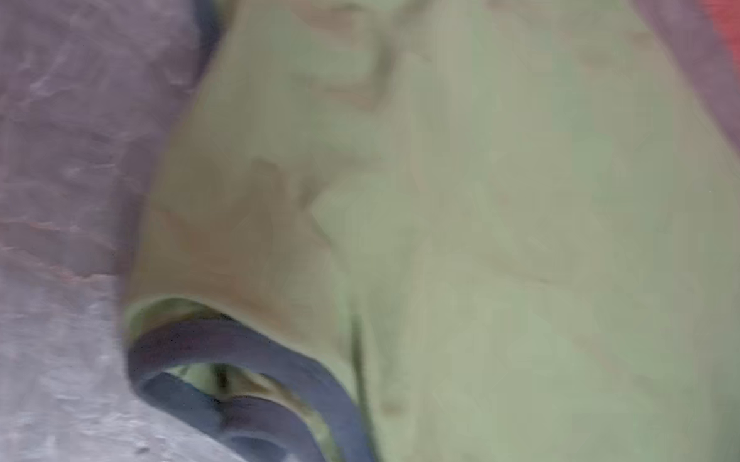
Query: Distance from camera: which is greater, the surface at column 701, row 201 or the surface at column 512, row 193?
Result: The surface at column 701, row 201
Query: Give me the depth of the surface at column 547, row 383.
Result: 32.1 centimeters
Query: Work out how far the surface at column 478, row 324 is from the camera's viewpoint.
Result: 28.6 centimeters
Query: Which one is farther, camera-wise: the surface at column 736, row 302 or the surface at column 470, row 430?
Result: The surface at column 736, row 302
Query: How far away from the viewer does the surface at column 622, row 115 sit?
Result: 39.9 centimeters
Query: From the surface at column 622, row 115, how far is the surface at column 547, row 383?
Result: 21.4 centimeters
